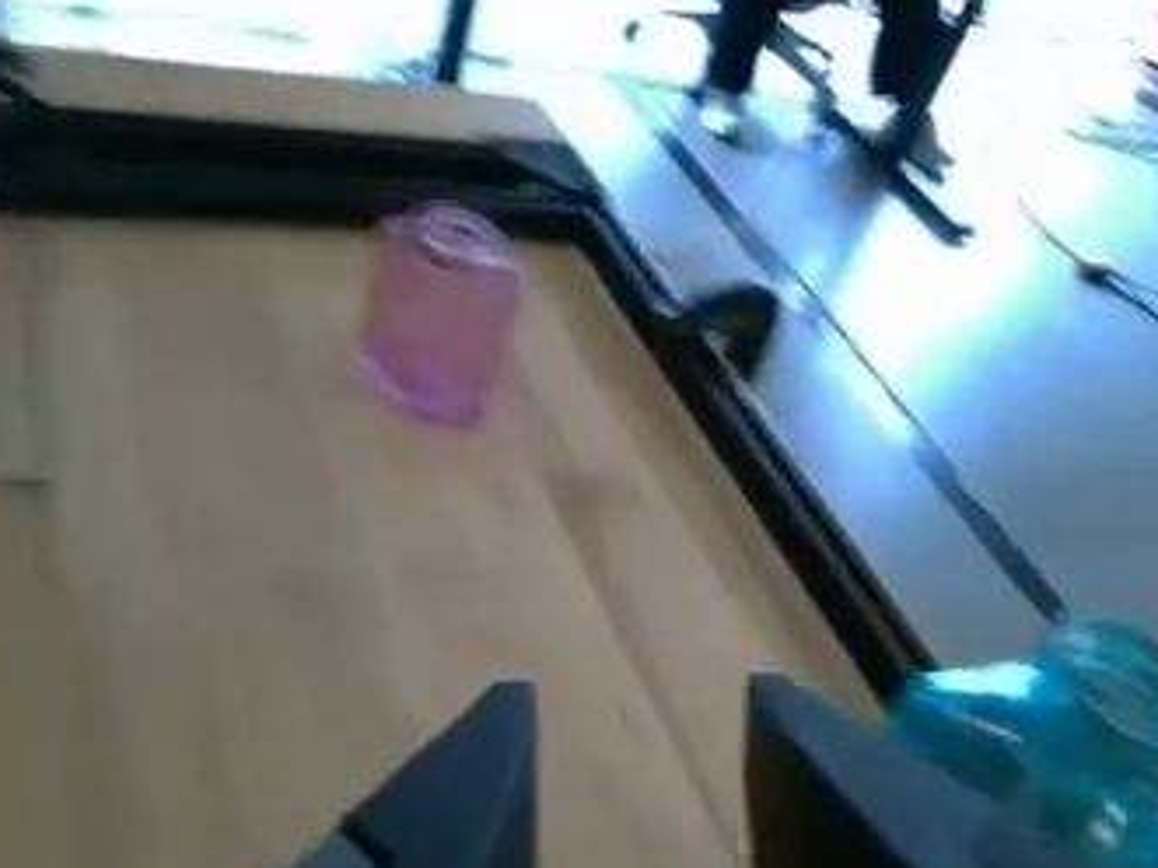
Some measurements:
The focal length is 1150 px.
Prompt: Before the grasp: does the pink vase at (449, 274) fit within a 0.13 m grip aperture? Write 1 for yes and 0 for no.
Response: 1

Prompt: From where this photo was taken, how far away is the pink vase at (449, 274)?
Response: 0.465 m.

